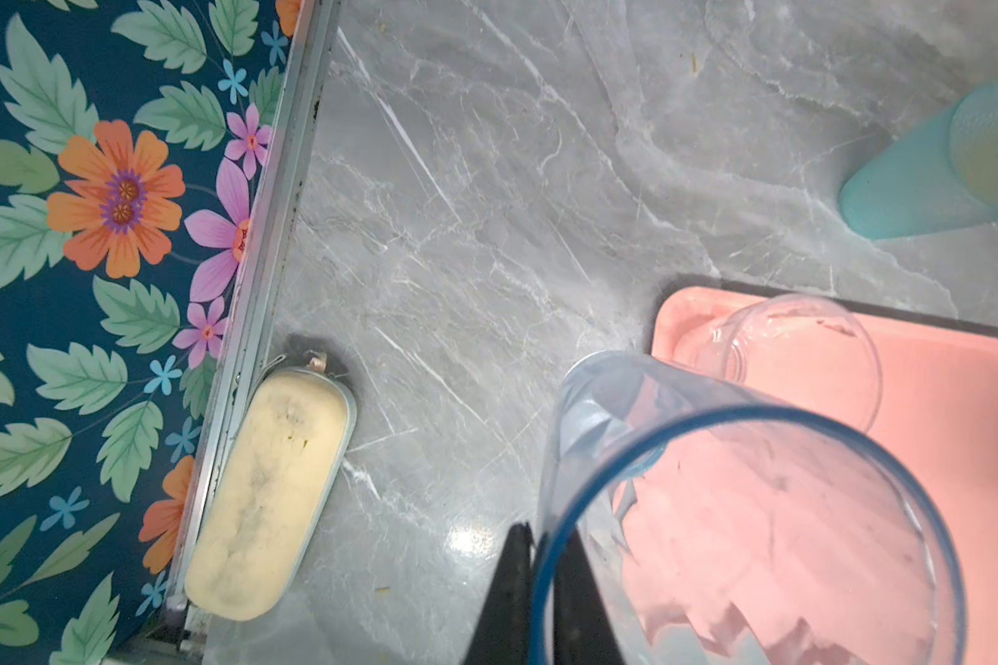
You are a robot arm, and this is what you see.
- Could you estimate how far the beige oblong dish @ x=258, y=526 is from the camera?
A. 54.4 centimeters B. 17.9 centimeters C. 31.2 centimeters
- C
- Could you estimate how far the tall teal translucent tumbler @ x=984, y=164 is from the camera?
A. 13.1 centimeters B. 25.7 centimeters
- B
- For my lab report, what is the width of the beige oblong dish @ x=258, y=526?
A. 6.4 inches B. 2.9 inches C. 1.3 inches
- B
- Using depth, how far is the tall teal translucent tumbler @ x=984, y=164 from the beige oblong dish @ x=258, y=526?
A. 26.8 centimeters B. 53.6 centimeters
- B
